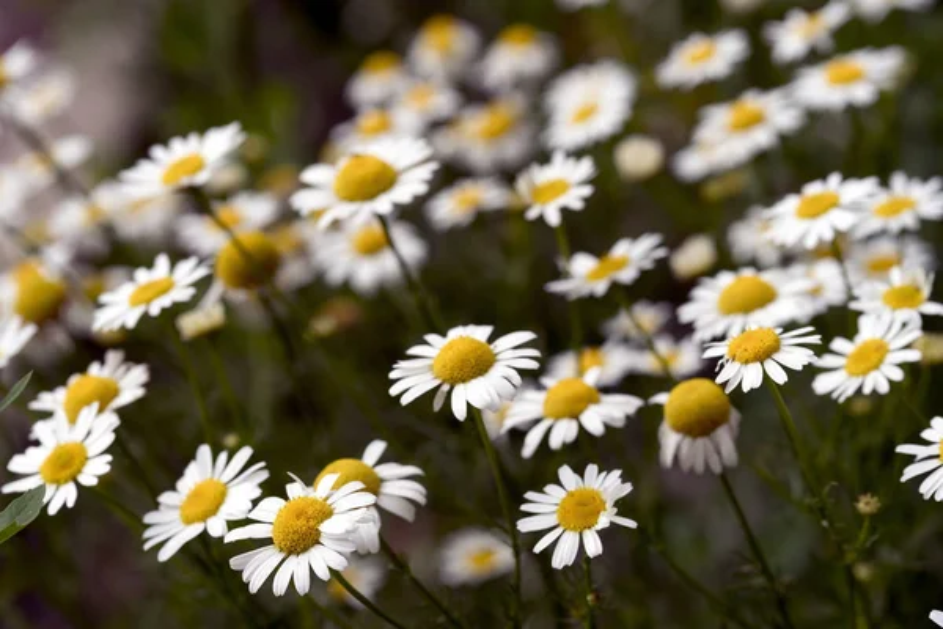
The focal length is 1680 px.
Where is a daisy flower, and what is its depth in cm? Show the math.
Location: (302, 535)
Edge pixels: (242, 573), (368, 492)
Size in pixels = √((368 - 242)² + (573 - 492)²) = 150 px
True size ≈ 2.1 cm
Depth = focal length × true size / size in pixels = 1680 × 2.1 / 150 = 23.5 cm
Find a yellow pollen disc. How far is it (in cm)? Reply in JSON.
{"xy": [462, 360], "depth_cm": 25.0}
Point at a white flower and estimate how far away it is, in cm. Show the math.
Location: (464, 368)
Edge pixels: (392, 379), (539, 356)
Size in pixels = √((539 - 392)² + (379 - 356)²) = 149 px
True size ≈ 2.2 cm
Depth = focal length × true size / size in pixels = 1680 × 2.2 / 149 = 24.8 cm
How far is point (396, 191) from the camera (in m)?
0.285
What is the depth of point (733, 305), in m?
0.279
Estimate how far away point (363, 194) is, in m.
0.286
